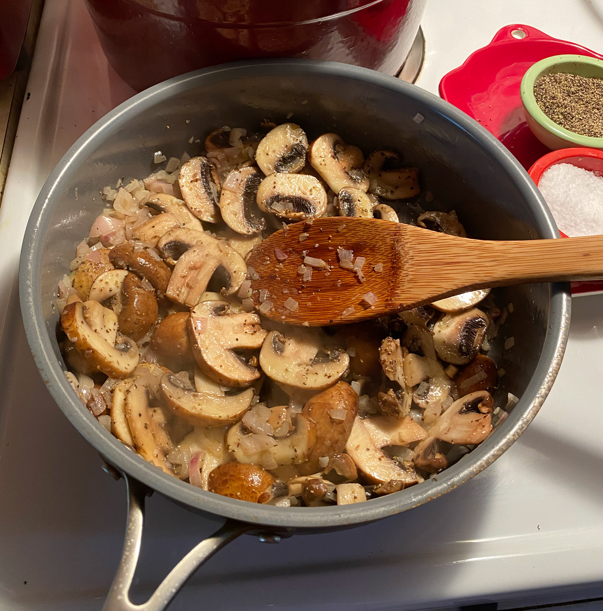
The camera sees the sliced mushroom at (329, 423) at a depth of 14.6 inches.
Of the two, the pan rim and pixel (29, 138), the one nearest the camera is the pan rim.
Pixel (191, 117) sits 16.9 inches from the camera.
Measured in 3D, the distance from pixel (29, 138) to the pan rim at (232, 504) is 10.9 inches.
